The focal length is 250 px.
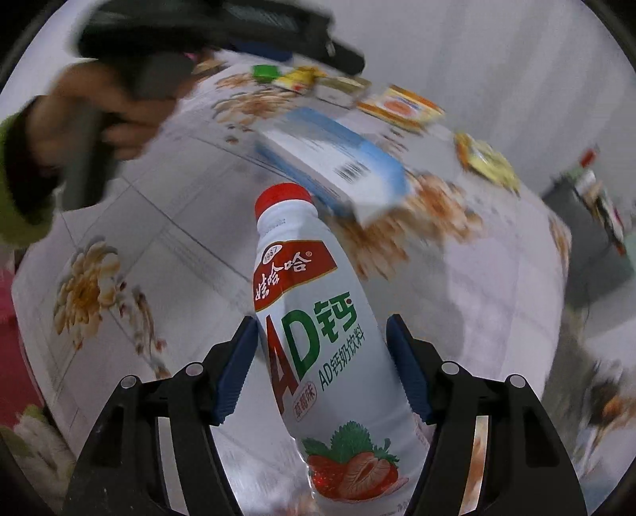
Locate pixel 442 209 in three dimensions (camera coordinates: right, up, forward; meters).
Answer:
(0.103, 0.047, 0.195)

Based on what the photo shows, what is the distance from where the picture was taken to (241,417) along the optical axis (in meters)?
0.11

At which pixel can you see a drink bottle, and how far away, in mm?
(330, 357), 83 mm

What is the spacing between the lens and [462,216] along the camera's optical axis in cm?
19.4

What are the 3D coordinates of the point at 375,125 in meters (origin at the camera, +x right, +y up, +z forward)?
(0.059, 0.161, 0.252)

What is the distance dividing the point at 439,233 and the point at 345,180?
0.09 meters

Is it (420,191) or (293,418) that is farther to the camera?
(420,191)

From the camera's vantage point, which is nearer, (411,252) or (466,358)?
(466,358)

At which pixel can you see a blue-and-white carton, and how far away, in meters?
(334,155), 0.167 meters

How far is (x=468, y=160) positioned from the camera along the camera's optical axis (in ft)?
0.76

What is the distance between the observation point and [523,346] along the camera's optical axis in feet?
0.46

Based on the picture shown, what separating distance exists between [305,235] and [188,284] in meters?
0.09

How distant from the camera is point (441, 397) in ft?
0.21

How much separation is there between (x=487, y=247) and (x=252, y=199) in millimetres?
200

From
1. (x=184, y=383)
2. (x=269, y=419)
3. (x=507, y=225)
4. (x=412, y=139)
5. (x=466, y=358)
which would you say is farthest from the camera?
(x=412, y=139)

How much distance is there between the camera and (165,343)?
0.12 meters

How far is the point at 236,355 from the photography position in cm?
8.4

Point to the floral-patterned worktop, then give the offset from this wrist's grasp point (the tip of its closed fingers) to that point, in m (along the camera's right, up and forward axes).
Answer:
(159, 246), offset (-0.122, 0.049, 0.022)

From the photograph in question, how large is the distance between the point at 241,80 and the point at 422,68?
661mm

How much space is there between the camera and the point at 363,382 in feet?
0.27
